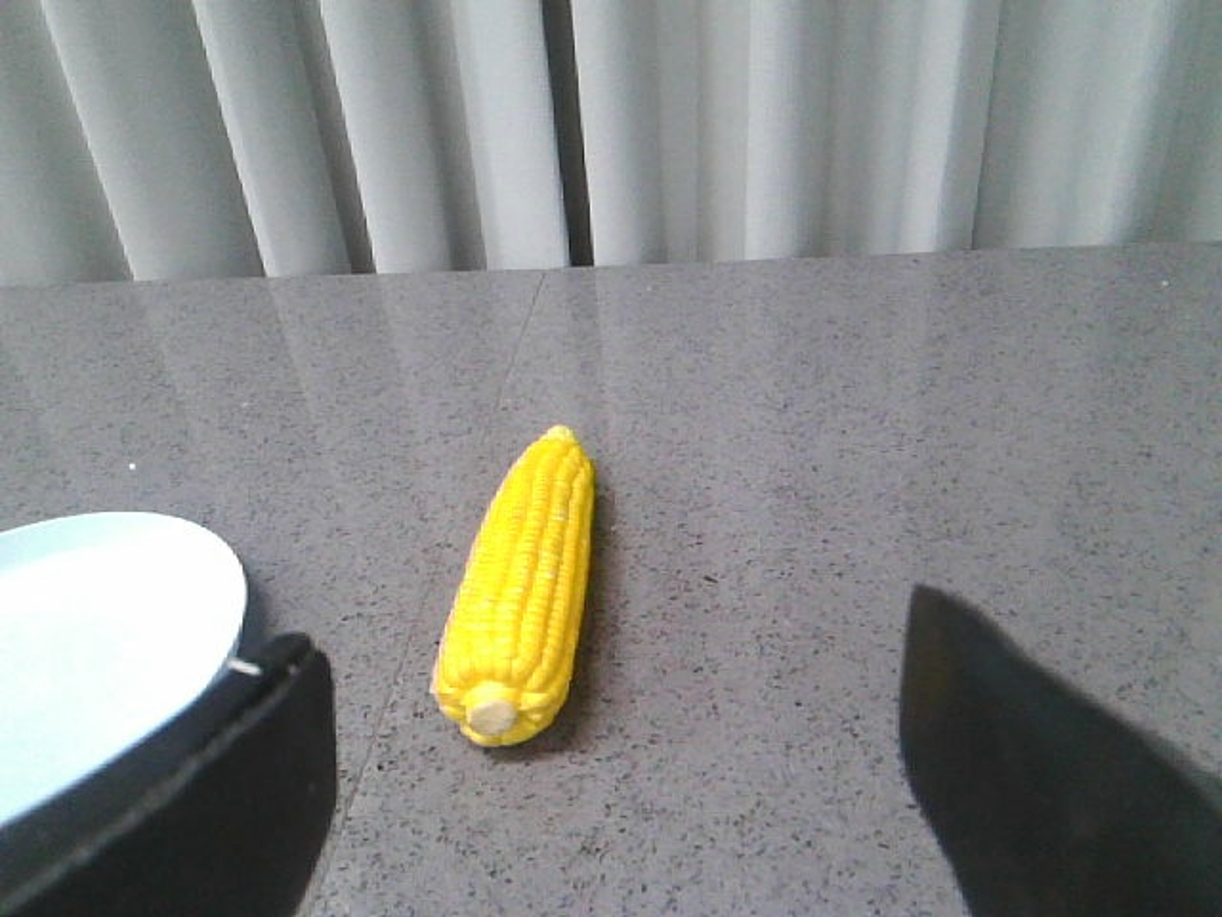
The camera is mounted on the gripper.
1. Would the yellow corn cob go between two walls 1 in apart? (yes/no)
No
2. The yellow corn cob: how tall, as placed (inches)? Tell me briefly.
It stands 1.9 in high.
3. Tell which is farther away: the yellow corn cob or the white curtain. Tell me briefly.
It would be the white curtain.
